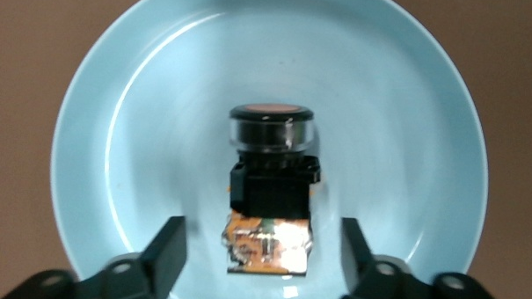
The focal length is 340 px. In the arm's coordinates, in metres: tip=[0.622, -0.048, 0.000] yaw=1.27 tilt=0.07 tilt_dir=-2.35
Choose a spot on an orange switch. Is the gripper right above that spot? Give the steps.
Orange switch: at (267, 185)
Where the gripper would land: (262, 242)
Error right in the image ≈ 0.006 m
Error up in the image ≈ 0.038 m
Image right, in the arm's axes = (cos(yaw), sin(yaw)) = (cos(1.27), sin(1.27)) = (0.296, 0.955)
Image up, in the arm's axes = (-sin(yaw), cos(yaw)) = (-0.955, 0.296)
Move = error right × image right + error up × image up = 0.006 × (0.296, 0.955) + 0.038 × (-0.955, 0.296) = (-0.035, 0.017) m
Goal = tip + move = (0.622, -0.048) + (-0.035, 0.017) = (0.587, -0.031) m
Distance to move = √((-0.035)² + 0.017²) = 0.039 m
Lined up (within 0.02 m)? 0.039 ≥ 0.02, so no
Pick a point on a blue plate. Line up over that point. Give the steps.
Blue plate: at (131, 120)
Where the gripper would land: (262, 242)
Error right in the image ≈ -0.059 m
Error up in the image ≈ 0.061 m
Image right, in the arm's axes = (cos(yaw), sin(yaw)) = (cos(1.27), sin(1.27)) = (0.296, 0.955)
Image up, in the arm's axes = (-sin(yaw), cos(yaw)) = (-0.955, 0.296)
Move = error right × image right + error up × image up = -0.059 × (0.296, 0.955) + 0.061 × (-0.955, 0.296) = (-0.076, -0.038) m
Goal = tip + move = (0.622, -0.048) + (-0.076, -0.038) = (0.546, -0.086) m
Distance to move = √((-0.076)² + (-0.038)²) = 0.085 m
Lined up to begin with (within 0.02 m)? 0.085 ≥ 0.02, so no
